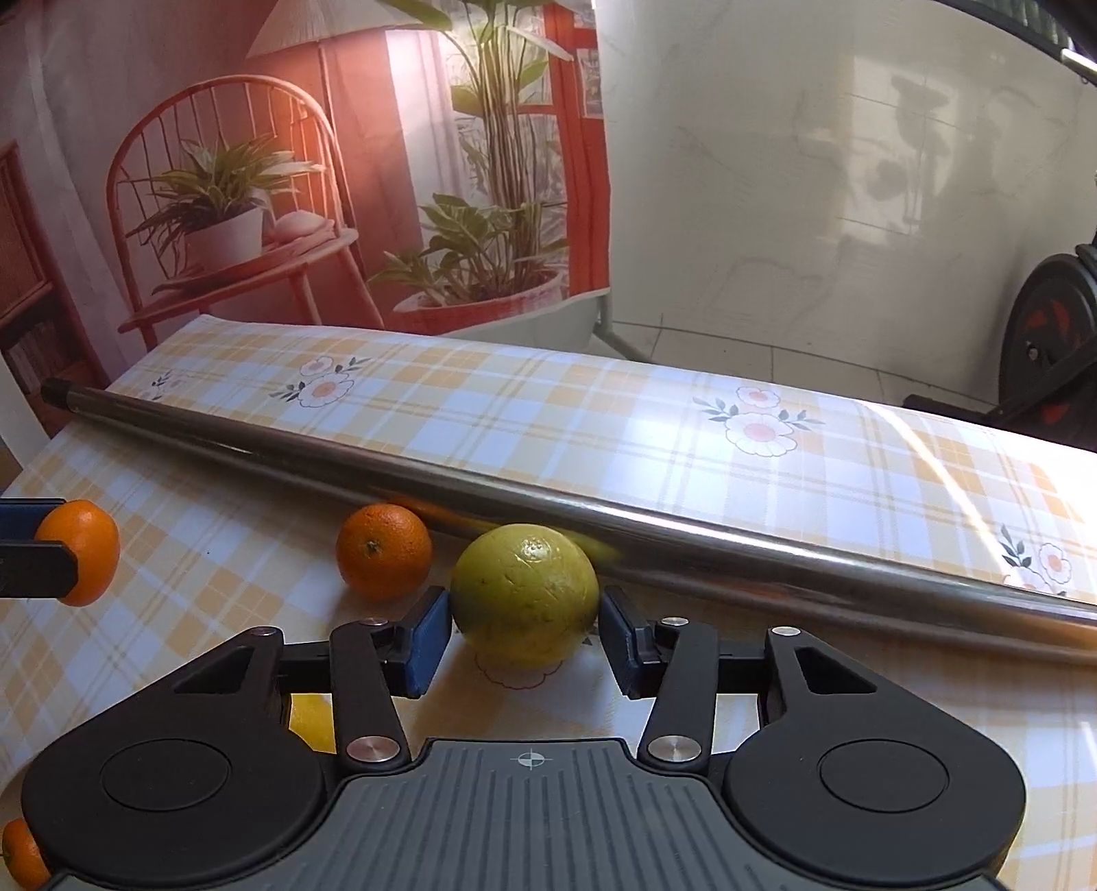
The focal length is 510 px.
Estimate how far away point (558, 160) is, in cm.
82.4
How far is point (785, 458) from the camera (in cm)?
23.3
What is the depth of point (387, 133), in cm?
68.6
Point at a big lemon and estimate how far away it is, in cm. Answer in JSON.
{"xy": [523, 586], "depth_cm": 12.8}
